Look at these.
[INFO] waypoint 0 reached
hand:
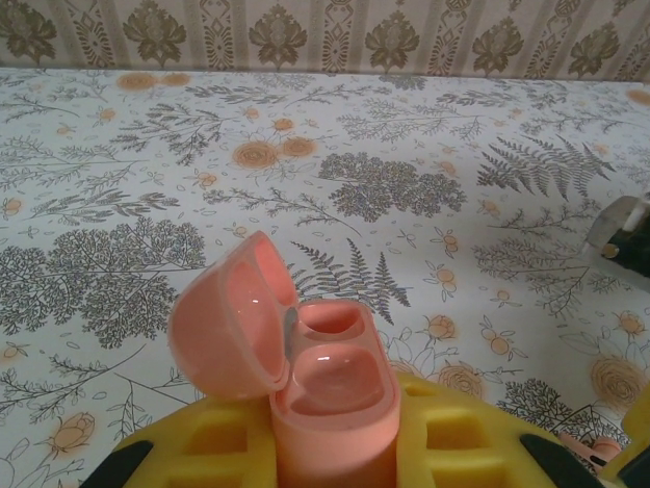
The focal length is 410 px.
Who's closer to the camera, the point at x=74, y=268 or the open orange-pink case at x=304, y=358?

open orange-pink case at x=304, y=358

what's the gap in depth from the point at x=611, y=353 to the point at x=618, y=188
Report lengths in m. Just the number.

0.118

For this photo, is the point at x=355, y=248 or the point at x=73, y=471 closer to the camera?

point at x=73, y=471

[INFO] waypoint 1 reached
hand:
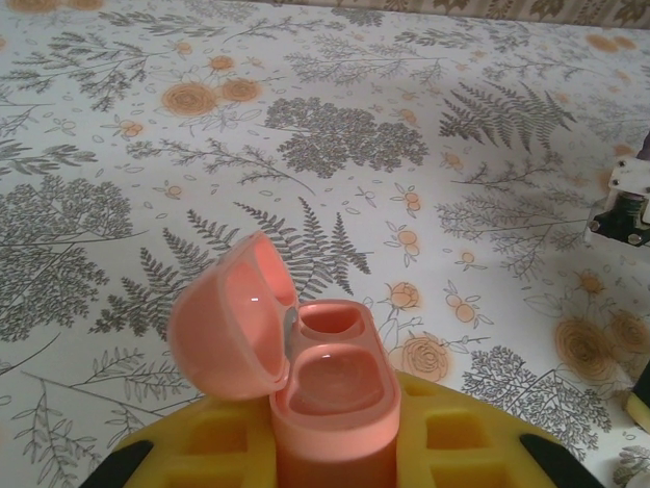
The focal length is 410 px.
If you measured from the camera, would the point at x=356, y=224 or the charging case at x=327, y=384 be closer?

charging case at x=327, y=384

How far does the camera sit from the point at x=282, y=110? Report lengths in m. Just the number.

0.326

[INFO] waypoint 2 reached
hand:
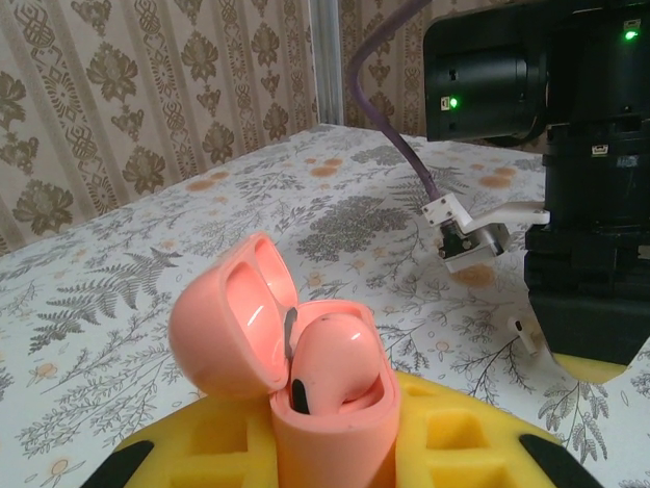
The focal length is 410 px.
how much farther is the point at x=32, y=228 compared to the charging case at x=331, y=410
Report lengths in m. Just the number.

0.447

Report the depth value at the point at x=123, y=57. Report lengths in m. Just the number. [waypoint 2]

0.542

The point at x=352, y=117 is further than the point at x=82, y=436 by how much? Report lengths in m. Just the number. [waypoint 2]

0.616

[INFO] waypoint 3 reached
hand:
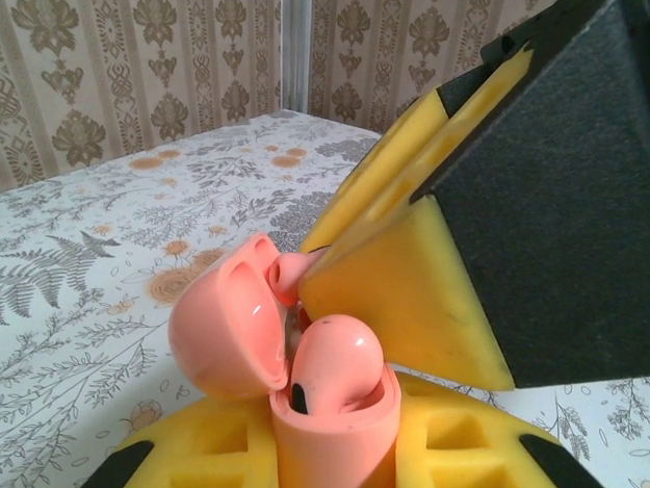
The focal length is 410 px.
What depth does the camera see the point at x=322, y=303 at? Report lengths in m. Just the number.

0.082

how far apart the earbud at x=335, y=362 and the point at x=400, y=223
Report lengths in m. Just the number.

0.024

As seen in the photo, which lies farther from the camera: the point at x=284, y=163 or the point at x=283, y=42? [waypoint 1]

point at x=283, y=42

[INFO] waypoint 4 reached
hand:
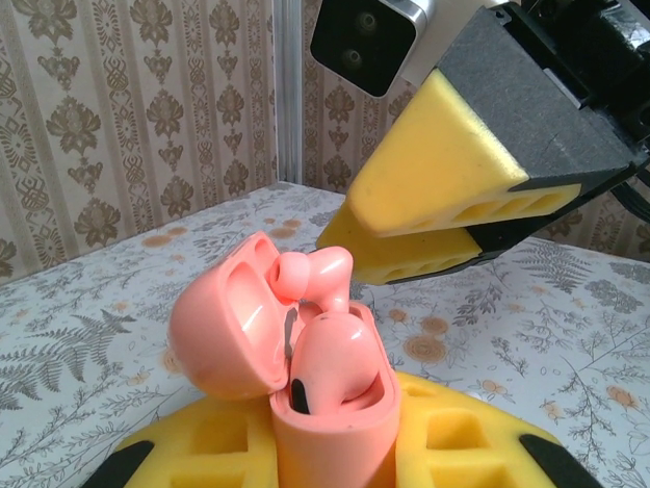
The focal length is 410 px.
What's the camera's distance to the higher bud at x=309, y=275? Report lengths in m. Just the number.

0.085

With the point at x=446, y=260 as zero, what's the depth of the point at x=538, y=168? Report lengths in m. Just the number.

-0.055

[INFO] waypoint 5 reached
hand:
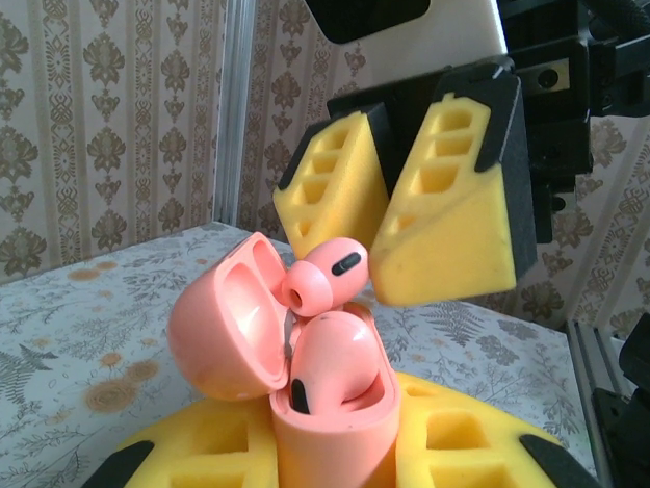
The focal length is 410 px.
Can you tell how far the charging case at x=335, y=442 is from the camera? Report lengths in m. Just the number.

0.056

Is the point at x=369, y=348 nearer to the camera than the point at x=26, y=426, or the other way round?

point at x=369, y=348

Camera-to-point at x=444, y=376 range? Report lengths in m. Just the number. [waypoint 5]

0.488

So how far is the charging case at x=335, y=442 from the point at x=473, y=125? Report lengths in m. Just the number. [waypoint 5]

0.087

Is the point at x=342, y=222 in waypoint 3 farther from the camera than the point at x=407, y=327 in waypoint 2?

No.

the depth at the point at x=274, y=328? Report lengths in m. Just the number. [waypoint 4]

0.071

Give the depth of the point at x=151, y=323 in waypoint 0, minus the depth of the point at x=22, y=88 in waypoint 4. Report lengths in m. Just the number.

-0.219

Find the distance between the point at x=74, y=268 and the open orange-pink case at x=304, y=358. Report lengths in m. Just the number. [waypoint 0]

0.268

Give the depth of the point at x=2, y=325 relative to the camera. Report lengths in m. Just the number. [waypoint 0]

0.247

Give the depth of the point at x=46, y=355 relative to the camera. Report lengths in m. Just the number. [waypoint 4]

0.366

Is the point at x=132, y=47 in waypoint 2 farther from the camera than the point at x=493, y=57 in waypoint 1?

Yes.

